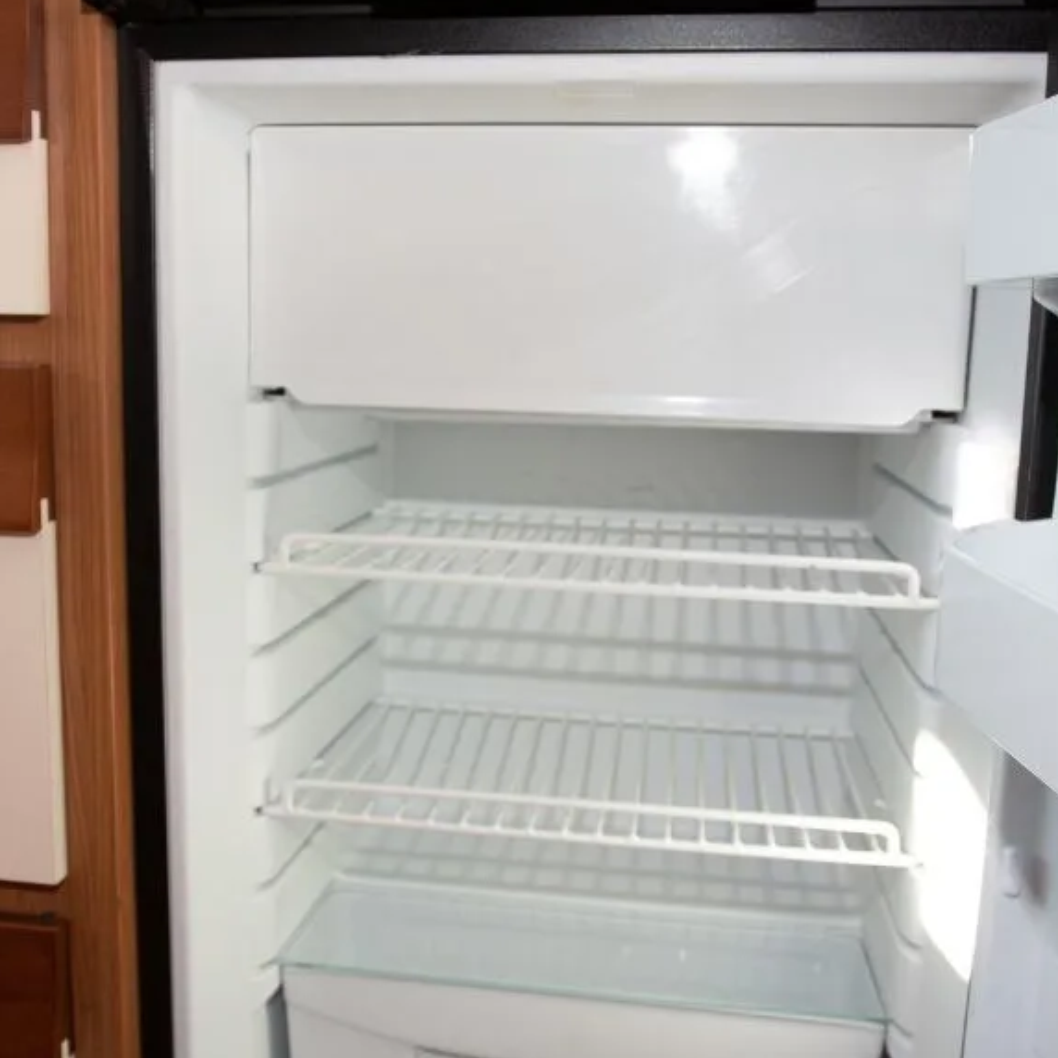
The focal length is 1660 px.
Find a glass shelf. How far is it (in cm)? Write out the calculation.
Position in the image: (587, 949)
Edges: (307, 923), (872, 977)
Apparent size = √((872 − 307)² + (977 − 923)²) = 568 px
Actual size ≈ 35.3 cm
Distance from the camera = focal length × actual size / apparent size = 1660 × 35.3 / 568 = 103.2 cm
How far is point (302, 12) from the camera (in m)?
0.804
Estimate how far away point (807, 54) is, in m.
0.776
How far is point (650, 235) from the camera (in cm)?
86.7
